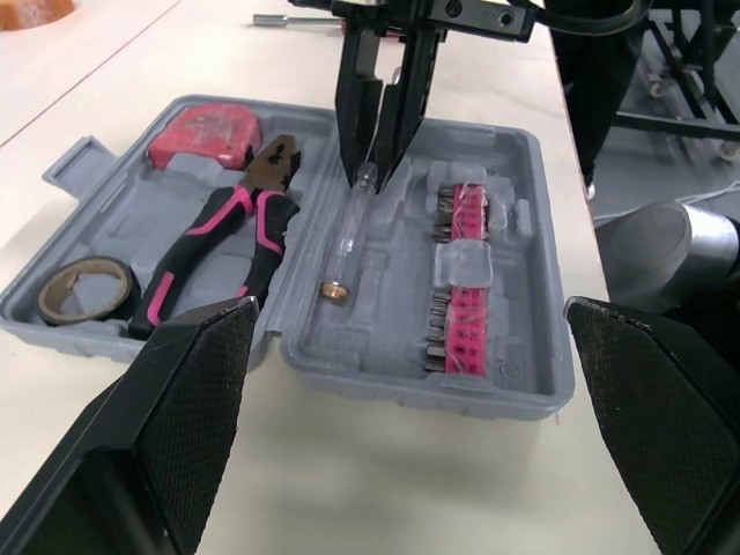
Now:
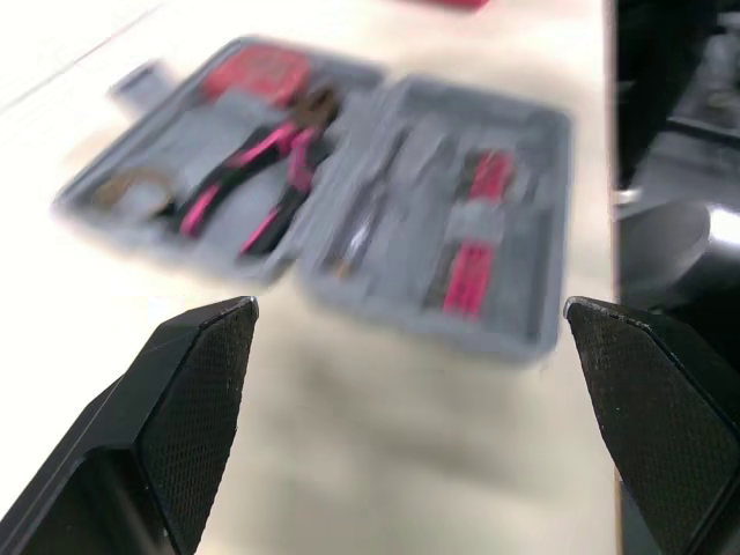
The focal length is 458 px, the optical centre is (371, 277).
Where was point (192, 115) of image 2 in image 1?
[140, 189]
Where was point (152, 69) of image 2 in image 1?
[93, 142]
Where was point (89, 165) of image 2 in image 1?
[30, 262]
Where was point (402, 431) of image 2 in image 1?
[425, 522]
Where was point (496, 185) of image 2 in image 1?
[476, 218]
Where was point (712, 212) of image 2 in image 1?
[690, 212]
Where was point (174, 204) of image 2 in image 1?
[131, 293]
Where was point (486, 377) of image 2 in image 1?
[504, 439]
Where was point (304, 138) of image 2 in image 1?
[269, 193]
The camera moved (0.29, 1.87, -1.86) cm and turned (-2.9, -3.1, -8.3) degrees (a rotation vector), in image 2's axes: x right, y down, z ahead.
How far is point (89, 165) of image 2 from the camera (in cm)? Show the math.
Same point in image 1: (30, 262)
Lens distortion: small
With the camera's turn undone = (30, 262) rotated by (2.9, 3.1, 8.3) degrees = (72, 194)
Shift in y = 194 - 165 = 29 px
Pixels from centre = 194 - 277 = -83 px
Depth = (focal length · move down - pixels from centre · move ahead) / shift = (458 · 1.87 - (-83) · (-1.86)) / 29 = (856.46 - 154.38) / 29 = 702.08 / 29 = 24.2 cm
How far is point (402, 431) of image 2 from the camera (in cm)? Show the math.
Same point in image 1: (425, 522)
Lens distortion: small
With the camera's turn undone = (425, 522) rotated by (2.9, 3.1, 8.3) degrees = (415, 501)
Shift in y = 501 - 431 = 70 px
Pixels from centre = 501 - 277 = 224 px
Depth = (focal length · move down - pixels from centre · move ahead) / shift = (458 · 1.87 - 224 · (-1.86)) / 70 = (856.46 - (-416.64)) / 70 = 1273.1 / 70 = 18.2 cm
